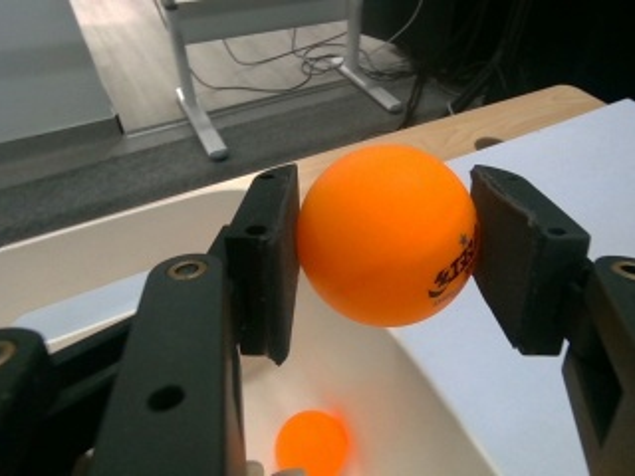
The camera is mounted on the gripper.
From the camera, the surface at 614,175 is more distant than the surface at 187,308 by 0.395 metres.
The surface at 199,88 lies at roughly 1.995 metres from the camera.
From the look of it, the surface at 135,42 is 2.320 metres from the camera.
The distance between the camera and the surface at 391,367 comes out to 0.166 metres.
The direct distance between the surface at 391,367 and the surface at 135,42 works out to 2.590 metres.
